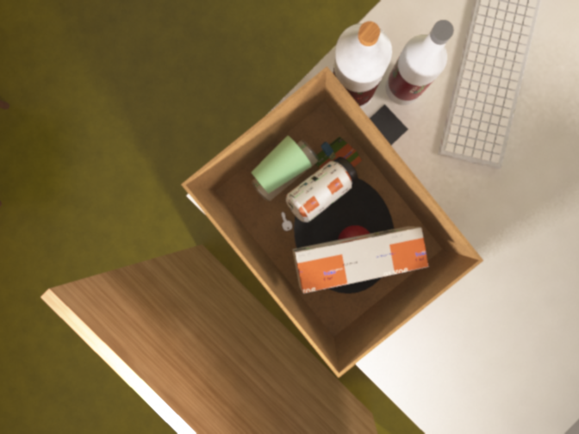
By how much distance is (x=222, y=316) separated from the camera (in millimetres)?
1354

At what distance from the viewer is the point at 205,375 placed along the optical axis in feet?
3.217

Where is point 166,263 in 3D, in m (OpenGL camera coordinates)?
(-0.348, -0.134, -1.341)

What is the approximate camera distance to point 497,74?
917 mm

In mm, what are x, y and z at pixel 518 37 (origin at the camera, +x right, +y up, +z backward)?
(464, 365, -914)

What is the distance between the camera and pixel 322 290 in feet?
3.144

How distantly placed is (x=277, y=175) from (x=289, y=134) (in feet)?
0.537

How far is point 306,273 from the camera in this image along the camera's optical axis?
0.762 meters

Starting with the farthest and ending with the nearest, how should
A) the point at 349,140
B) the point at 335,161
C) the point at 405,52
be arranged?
the point at 349,140 → the point at 335,161 → the point at 405,52

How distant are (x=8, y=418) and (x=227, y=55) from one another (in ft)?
5.436

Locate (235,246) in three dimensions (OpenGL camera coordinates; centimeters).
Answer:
(-8.6, -4.8, -74.9)

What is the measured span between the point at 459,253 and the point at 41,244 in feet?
5.386

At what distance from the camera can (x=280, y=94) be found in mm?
1802

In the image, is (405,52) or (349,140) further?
(349,140)

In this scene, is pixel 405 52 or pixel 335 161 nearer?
pixel 405 52

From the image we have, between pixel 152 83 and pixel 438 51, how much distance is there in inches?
54.79

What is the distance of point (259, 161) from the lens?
3.158 ft

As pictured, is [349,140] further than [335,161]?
Yes

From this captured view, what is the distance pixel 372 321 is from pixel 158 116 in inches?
51.77

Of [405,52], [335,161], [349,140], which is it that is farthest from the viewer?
[349,140]

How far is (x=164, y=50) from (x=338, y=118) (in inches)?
45.13

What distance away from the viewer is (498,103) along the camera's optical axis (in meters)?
0.918

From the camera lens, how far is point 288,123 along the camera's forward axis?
0.887 meters
